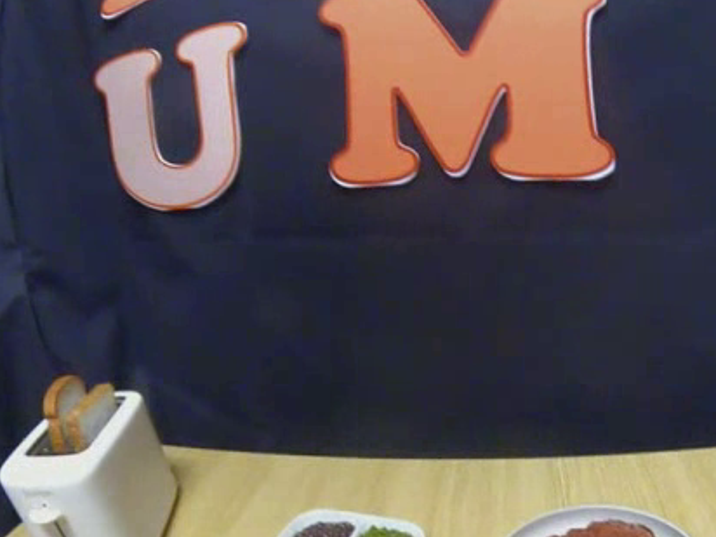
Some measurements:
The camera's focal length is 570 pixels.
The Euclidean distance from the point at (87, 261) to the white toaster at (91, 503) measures 24.2 in.
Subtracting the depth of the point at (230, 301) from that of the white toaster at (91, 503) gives -16.2 in.
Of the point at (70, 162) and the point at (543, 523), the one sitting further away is the point at (70, 162).
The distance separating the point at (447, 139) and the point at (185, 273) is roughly 18.6 in.
